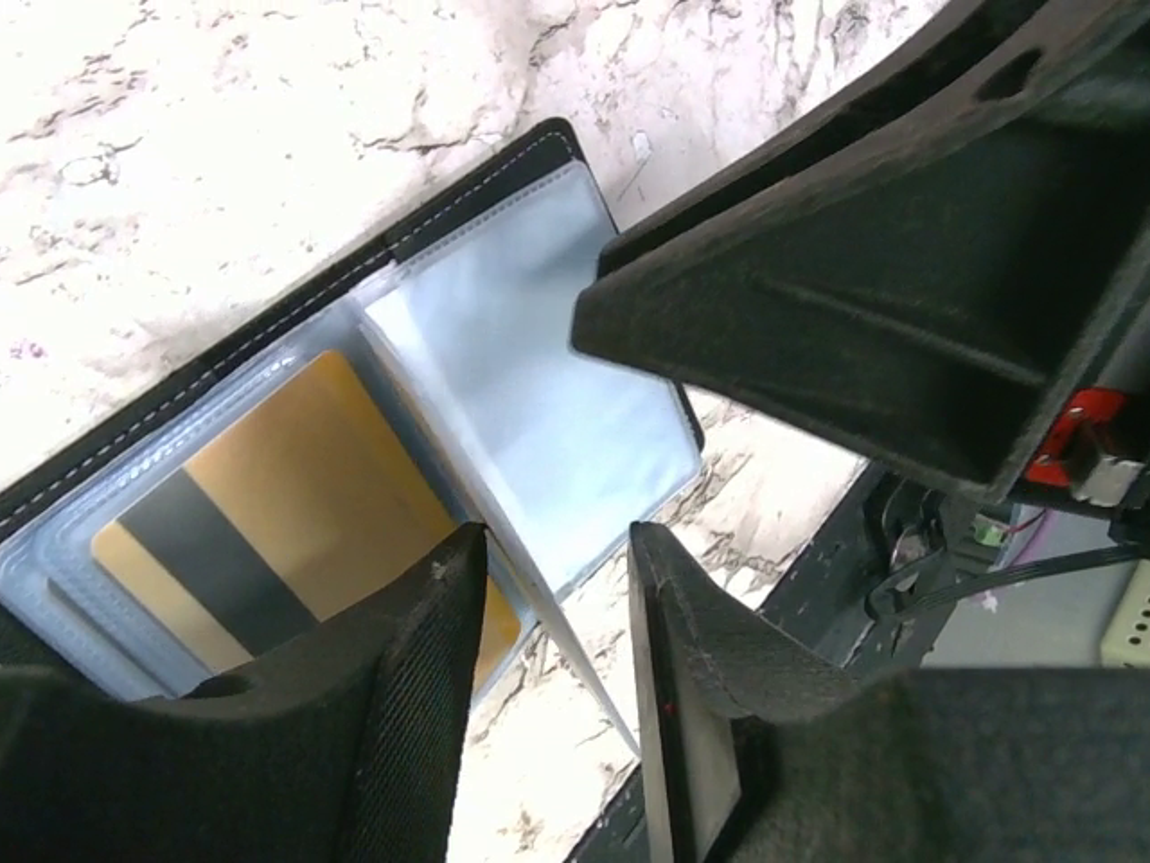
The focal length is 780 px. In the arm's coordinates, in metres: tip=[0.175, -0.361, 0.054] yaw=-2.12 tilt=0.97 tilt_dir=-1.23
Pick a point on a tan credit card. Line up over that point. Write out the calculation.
Tan credit card: at (299, 513)
Where the gripper would land: (454, 504)
Gap right in the image: about -0.036 m
Gap up in the image: about 0.005 m
Image right, in the arm's axes = (cos(yaw), sin(yaw)) = (cos(-2.12), sin(-2.12)) = (-0.522, -0.853)
Image up, in the arm's axes = (-sin(yaw), cos(yaw)) = (0.853, -0.522)
Move = gap right * image right + gap up * image up = -0.036 * (-0.522, -0.853) + 0.005 * (0.853, -0.522) = (0.023, 0.028) m
Goal = tip + move = (0.175, -0.361) + (0.023, 0.028) = (0.198, -0.333) m
Length of the move = sqrt(0.023^2 + 0.028^2) = 0.036 m
Lined up before moving (within 0.02 m)? 0.036 >= 0.02, so no
